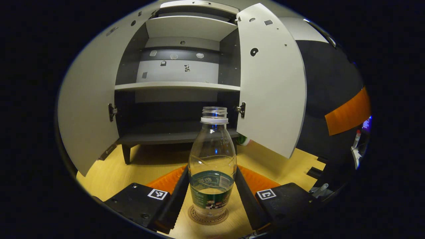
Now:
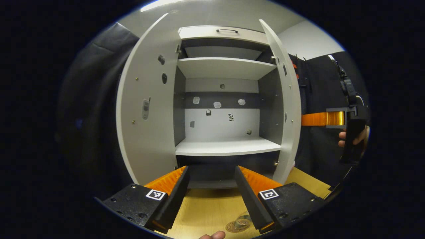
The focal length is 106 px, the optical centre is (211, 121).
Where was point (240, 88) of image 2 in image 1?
[201, 45]
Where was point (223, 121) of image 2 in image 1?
[177, 72]
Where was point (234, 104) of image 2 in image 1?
[192, 57]
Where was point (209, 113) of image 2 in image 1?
[164, 63]
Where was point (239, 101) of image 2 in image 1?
[197, 54]
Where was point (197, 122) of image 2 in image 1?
[150, 72]
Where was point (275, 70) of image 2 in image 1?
[236, 29]
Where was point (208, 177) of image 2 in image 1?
[155, 131]
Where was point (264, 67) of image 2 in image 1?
[227, 26]
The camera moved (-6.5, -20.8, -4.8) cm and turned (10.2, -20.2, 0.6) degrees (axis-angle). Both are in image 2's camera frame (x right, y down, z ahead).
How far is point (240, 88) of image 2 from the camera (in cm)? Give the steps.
Match in image 1: (201, 45)
Lens distortion: too large to triangulate
Depth by eye ≈ 64.3 cm
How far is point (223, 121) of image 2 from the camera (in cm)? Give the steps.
Match in image 1: (177, 72)
Lens distortion: too large to triangulate
Depth by eye ≈ 65.5 cm
